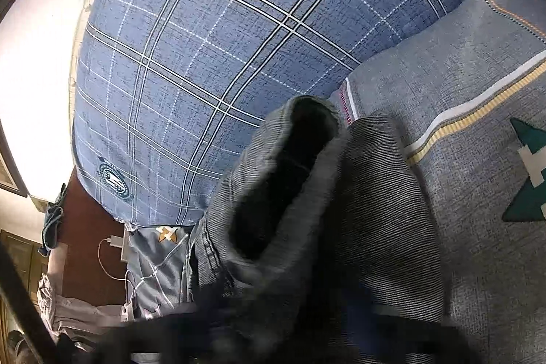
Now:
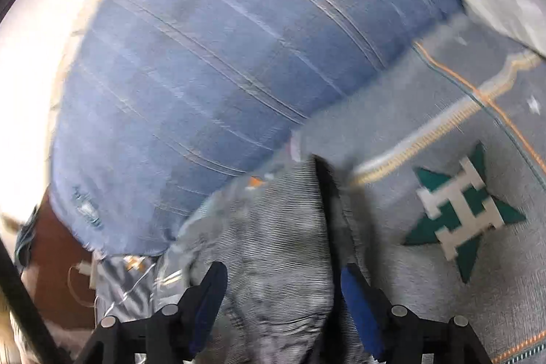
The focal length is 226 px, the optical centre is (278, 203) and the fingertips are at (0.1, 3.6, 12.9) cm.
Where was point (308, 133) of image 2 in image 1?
[363, 78]
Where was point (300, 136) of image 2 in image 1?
[353, 83]
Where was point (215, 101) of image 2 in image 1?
[248, 44]
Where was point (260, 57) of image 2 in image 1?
out of view
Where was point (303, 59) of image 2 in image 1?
out of view
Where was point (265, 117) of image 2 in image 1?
[310, 59]
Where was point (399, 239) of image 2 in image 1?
[498, 212]
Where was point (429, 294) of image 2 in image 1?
[526, 289]
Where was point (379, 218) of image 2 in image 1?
[473, 180]
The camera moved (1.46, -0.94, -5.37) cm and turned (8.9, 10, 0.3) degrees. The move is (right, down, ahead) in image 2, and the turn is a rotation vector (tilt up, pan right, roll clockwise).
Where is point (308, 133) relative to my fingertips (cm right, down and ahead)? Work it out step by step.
Match in image 1: (363, 78)
Lens distortion: too large to triangulate
Estimated depth ≈ 28.1 cm
Right of the camera ≈ 3.9 cm
Down from the camera ≈ -9.0 cm
Offset = (right, down, depth) − fingertips = (3.9, -9.0, 28.1) − (0.1, 3.6, 12.9) = (3.8, -12.6, 15.2) cm
Between the fingers? no
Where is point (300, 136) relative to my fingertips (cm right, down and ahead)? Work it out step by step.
Match in image 1: (353, 83)
Lens distortion: too large to triangulate
Estimated depth ≈ 29.6 cm
Right of the camera ≈ 3.0 cm
Down from the camera ≈ -9.0 cm
Offset = (right, down, depth) − fingertips = (3.0, -9.0, 29.6) − (0.1, 3.6, 12.9) = (2.9, -12.6, 16.7) cm
Between the fingers? no
